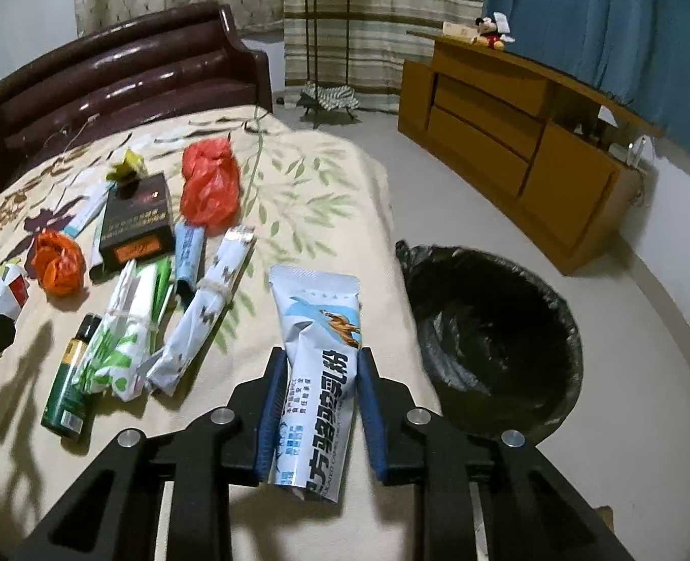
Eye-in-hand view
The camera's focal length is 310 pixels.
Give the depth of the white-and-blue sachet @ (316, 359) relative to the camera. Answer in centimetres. 10.9
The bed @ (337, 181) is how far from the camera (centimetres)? 24.3
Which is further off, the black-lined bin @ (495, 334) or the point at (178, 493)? black-lined bin @ (495, 334)
